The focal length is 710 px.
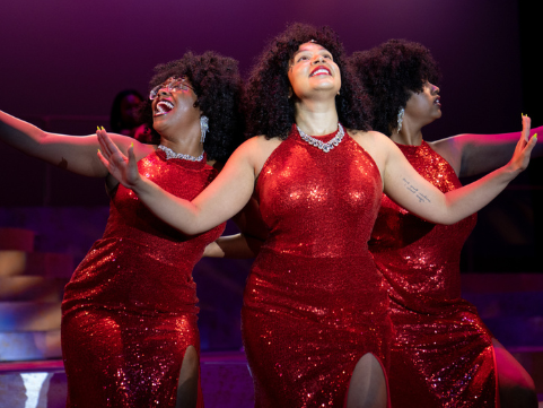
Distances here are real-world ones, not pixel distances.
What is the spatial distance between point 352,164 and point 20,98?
6073 mm

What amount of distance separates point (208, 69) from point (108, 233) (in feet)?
2.73

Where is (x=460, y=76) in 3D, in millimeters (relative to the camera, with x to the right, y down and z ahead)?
(2218, -1501, 8318)

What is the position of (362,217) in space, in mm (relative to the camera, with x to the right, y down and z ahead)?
(306, 45, 2376)

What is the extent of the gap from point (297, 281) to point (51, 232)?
14.7 feet

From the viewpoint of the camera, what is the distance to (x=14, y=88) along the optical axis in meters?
7.64

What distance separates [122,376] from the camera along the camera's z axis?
2502 millimetres

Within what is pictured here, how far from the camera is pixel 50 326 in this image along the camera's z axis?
16.1ft

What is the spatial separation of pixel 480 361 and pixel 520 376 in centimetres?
16

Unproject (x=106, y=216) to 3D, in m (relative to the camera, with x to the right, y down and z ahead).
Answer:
(-1.47, 0.11, 6.40)

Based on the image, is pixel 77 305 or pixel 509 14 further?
pixel 509 14

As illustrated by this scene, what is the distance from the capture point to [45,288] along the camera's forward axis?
515cm

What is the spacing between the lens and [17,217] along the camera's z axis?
6.38 metres

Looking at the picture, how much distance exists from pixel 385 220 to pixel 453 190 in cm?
38

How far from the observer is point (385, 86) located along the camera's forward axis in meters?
3.25

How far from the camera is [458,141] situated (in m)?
3.26

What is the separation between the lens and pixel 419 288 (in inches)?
114

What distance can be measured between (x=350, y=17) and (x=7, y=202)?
428cm

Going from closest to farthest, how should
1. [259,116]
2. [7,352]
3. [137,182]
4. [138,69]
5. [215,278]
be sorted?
1. [137,182]
2. [259,116]
3. [7,352]
4. [215,278]
5. [138,69]

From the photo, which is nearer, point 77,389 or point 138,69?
point 77,389

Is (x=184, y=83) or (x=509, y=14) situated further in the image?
(x=509, y=14)

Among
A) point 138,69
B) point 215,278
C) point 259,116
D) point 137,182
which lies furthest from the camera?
point 138,69

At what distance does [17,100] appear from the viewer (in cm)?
765
